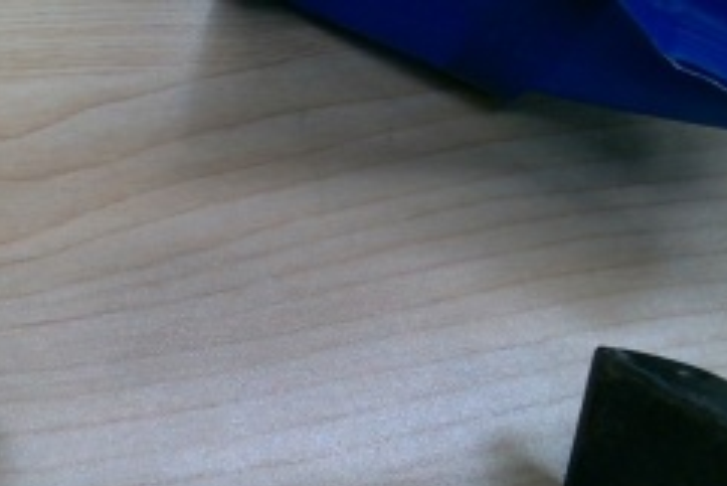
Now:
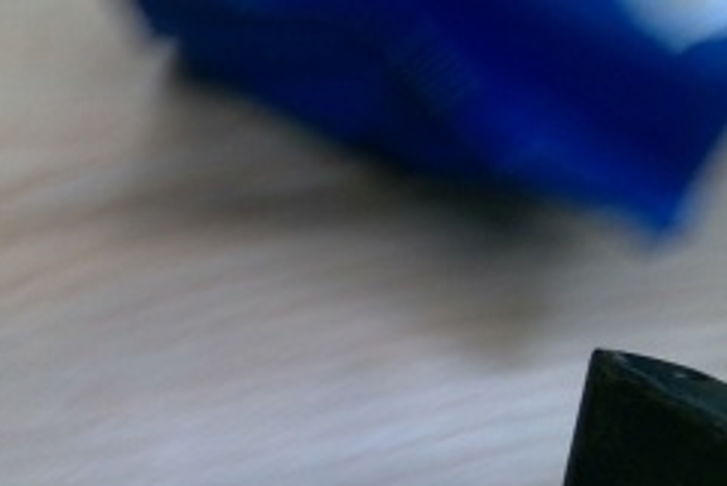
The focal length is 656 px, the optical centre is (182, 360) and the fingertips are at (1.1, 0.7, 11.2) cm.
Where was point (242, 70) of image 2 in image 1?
out of view
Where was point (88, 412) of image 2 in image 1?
[135, 371]
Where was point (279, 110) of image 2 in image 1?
[356, 33]
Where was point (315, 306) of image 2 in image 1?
[402, 251]
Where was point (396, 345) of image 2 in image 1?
[497, 294]
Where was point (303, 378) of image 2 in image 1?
[388, 332]
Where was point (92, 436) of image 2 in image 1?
[138, 399]
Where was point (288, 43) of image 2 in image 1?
out of view
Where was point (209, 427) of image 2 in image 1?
[278, 387]
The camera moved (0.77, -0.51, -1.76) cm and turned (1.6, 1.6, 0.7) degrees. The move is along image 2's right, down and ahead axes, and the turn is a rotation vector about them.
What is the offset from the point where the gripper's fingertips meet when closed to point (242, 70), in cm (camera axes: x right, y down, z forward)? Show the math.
In image 1: out of view, so can't triangulate
Depth ≈ 14.4 cm
Right of the camera = (x − centre x) × depth / focal length = (242 − 182) × 14.4 / 656 = 1.3 cm
Down from the camera = (y − centre y) × depth / focal length = (70 − 360) × 14.4 / 656 = -6.4 cm
Offset = (right, down, depth) − fingertips = (1.3, -6.4, 14.4) − (1.1, 0.7, 11.2) = (0.2, -7.1, 3.2) cm
Between the fingers? no
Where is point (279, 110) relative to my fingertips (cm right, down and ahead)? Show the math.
In image 1: (356, 33)
Lens distortion: small
With the camera's turn undone = (356, 33) rotated by (-1.6, -1.6, -0.7) degrees = (331, 56)
Shift in y = 56 − 110 = -54 px
Pixels from centre = 56 − 360 = -304 px
Depth = (focal length × move down − pixels from centre × move ahead) / shift = (656 × (-0.51) − (-304) × (-1.76)) / (-54) = (-334.56 − 535.04) / (-54) = -869.6 / (-54) = 16.1 cm
Right of the camera = (x − centre x) × depth / focal length = (279 − 182) × 16.1 / 656 = 2.4 cm
Down from the camera = (y − centre y) × depth / focal length = (110 − 360) × 16.1 / 656 = -6.1 cm
Offset = (right, down, depth) − fingertips = (2.4, -6.1, 16.1) − (1.1, 0.7, 11.2) = (1.3, -6.8, 4.9) cm
Between the fingers? no
